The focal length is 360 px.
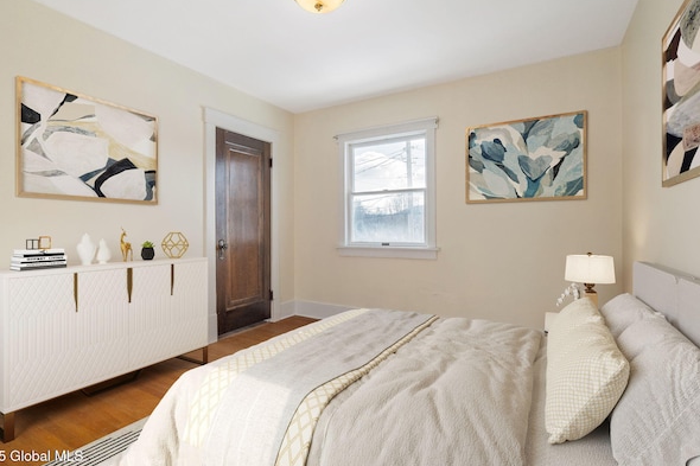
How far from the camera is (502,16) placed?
2.65 metres

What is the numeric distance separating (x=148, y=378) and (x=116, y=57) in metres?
2.64

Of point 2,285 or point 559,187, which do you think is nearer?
point 2,285

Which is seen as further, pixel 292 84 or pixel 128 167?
pixel 292 84

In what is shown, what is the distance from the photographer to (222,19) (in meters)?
2.65

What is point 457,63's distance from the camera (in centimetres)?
342

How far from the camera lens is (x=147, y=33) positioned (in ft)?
9.31

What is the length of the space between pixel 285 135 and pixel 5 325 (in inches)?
137

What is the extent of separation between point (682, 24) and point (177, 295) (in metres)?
3.55

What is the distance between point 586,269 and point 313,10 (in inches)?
104

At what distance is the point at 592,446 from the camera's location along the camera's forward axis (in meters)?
1.08

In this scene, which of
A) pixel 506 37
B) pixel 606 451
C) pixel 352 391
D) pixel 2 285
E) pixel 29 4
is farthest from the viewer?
pixel 506 37

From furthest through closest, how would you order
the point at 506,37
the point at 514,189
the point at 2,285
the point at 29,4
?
the point at 514,189 → the point at 506,37 → the point at 29,4 → the point at 2,285

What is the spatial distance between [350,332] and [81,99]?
2.67m

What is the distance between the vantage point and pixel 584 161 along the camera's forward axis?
3260 mm

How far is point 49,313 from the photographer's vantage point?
2.16 meters

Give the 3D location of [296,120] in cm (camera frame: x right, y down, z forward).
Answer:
(-75, -156, 490)

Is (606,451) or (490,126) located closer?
(606,451)

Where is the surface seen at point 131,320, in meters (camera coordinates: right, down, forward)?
(-1.61, 0.64, 2.60)

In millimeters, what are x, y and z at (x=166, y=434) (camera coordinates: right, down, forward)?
(-750, 823, 1459)

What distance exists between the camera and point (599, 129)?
10.5ft

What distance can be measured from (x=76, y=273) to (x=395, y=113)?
3420mm

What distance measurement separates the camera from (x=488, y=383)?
1.35m
